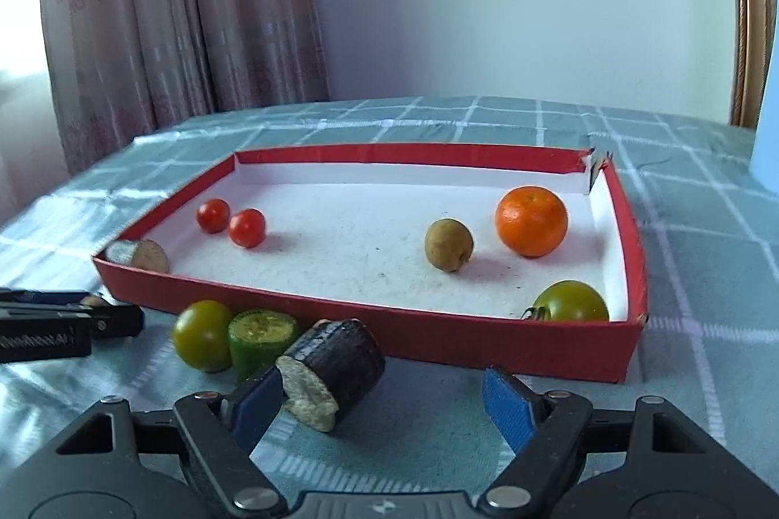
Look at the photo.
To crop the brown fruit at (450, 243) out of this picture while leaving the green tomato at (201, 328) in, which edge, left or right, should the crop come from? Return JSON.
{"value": "right"}

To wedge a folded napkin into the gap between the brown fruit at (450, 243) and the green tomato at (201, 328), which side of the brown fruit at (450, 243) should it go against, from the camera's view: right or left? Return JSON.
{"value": "left"}

